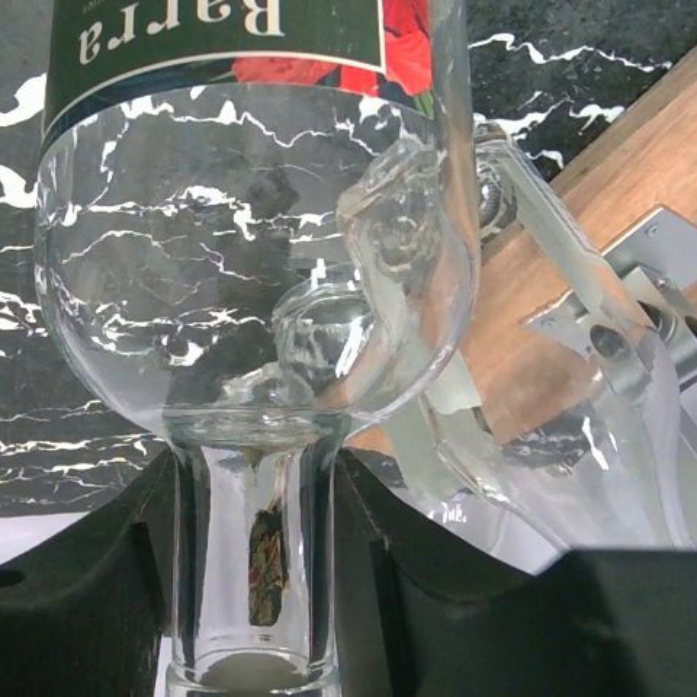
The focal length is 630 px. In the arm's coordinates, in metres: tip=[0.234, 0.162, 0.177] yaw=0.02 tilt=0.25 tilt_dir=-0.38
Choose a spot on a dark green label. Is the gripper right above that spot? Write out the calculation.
Dark green label: at (122, 39)
Spot straight below the gripper: (152, 75)
Gap right in the picture ≈ -0.012 m
Gap up in the picture ≈ 0.080 m
Picture right, in the arm's axes = (cos(yaw), sin(yaw)) = (cos(0.02), sin(0.02)) = (1.000, 0.020)
Picture up, in the arm's axes = (-sin(yaw), cos(yaw)) = (-0.020, 1.000)
Move = gap right · picture right + gap up · picture up = -0.012 · (1.000, 0.020) + 0.080 · (-0.020, 1.000) = (-0.014, 0.080) m
Target = tip + move = (0.234, 0.162) + (-0.014, 0.080) = (0.220, 0.242) m
Distance to move = √((-0.014)² + 0.080²) = 0.081 m
Lined up (within 0.02 m)? 0.081 ≥ 0.02, so no
